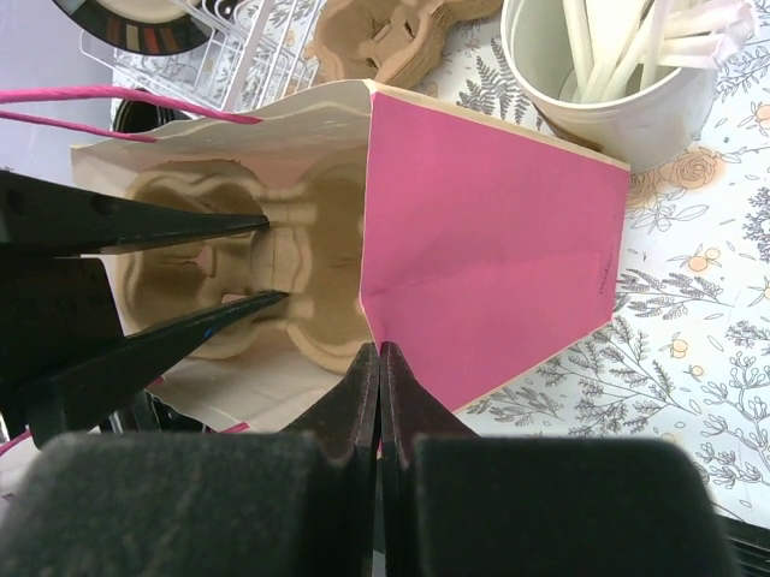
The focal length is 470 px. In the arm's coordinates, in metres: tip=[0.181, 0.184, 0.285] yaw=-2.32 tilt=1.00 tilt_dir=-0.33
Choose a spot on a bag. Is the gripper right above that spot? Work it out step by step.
Bag: pixel (483, 221)
Going straight down, the gripper lands at: (566, 321)
Offset right in the picture ≈ 0.017 m, after correcting for the viewing angle (in raw pixels, the point is left of the landing spot)
Offset up in the picture ≈ 0.047 m
Picture right, in the arm's axes = (cos(yaw), sin(yaw)) = (cos(-2.32), sin(-2.32)) = (-0.681, -0.732)
Picture up, in the arm's axes = (-sin(yaw), cos(yaw)) = (0.732, -0.681)
Move = offset right × picture right + offset up × picture up = 0.017 × (-0.681, -0.732) + 0.047 × (0.732, -0.681) = (0.023, -0.044) m
New position = tip + move = (0.181, 0.184) + (0.023, -0.044) = (0.204, 0.140) m
Length of the move = √(0.023² + (-0.044)²) = 0.050 m
Lined up (within 0.02 m)? 0.050 ≥ 0.02, so no
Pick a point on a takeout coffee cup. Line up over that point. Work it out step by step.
Takeout coffee cup: pixel (643, 129)
Going straight down, the gripper lands at: (566, 321)
Offset right in the picture ≈ 0.062 m
Offset up in the picture ≈ 0.112 m
Picture right, in the arm's axes = (cos(yaw), sin(yaw)) = (cos(-2.32), sin(-2.32)) = (-0.681, -0.732)
Picture up, in the arm's axes = (-sin(yaw), cos(yaw)) = (0.732, -0.681)
Move = offset right × picture right + offset up × picture up = 0.062 × (-0.681, -0.732) + 0.112 × (0.732, -0.681) = (0.040, -0.122) m
New position = tip + move = (0.181, 0.184) + (0.040, -0.122) = (0.221, 0.062) m
Length of the move = √(0.040² + (-0.122)²) = 0.128 m
Already lined up (within 0.02 m)? 0.128 ≥ 0.02, so no
